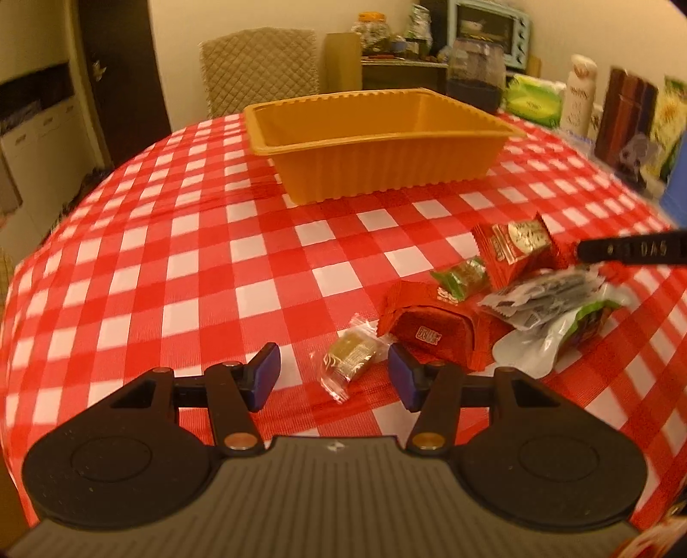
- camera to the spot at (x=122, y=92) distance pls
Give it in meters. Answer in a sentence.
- Seen from the camera, the spot at (x=122, y=92) lies at a depth of 2.078 m.
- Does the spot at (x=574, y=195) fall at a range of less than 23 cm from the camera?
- No
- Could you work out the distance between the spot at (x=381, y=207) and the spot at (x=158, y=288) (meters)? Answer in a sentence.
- Measured point to point, the spot at (x=381, y=207) and the spot at (x=158, y=288) are 0.198 m apart.
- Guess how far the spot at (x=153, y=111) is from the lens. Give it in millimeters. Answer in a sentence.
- The range from the camera to the spot at (x=153, y=111) is 2288 mm.
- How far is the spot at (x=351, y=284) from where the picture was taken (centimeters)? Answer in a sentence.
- The estimated depth of the spot at (x=351, y=284) from the camera is 21.1 cm.
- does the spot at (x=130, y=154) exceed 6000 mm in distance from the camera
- No
